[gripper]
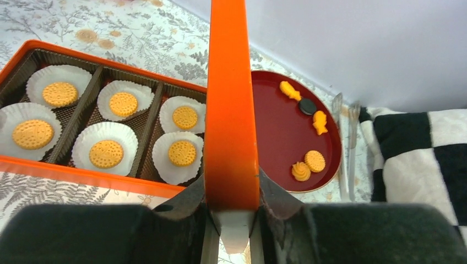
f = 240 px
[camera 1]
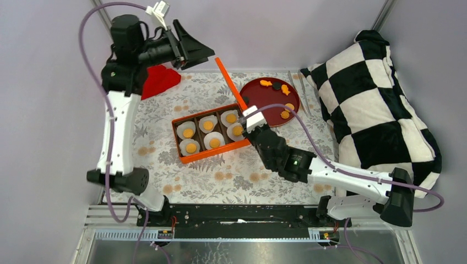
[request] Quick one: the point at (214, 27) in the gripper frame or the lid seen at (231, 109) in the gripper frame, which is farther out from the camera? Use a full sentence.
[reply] When the lid seen at (231, 109) in the gripper frame and the point at (214, 27) in the gripper frame are compared by camera distance, the farther is the point at (214, 27) in the gripper frame.
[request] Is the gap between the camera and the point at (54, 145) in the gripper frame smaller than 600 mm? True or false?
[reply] True
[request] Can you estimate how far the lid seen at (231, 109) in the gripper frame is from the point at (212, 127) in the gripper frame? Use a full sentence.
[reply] The real-world distance between the point at (212, 127) in the gripper frame and the lid seen at (231, 109) in the gripper frame is approximately 10 mm.
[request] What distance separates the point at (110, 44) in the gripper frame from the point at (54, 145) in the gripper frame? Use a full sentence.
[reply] The distance separating the point at (110, 44) in the gripper frame and the point at (54, 145) in the gripper frame is roughly 251 mm.
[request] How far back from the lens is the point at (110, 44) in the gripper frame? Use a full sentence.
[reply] From the look of it, the point at (110, 44) in the gripper frame is 496 mm from the camera.
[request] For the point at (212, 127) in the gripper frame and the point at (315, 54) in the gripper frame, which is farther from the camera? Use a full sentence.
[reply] Of the point at (212, 127) in the gripper frame and the point at (315, 54) in the gripper frame, the camera is farther from the point at (315, 54) in the gripper frame.
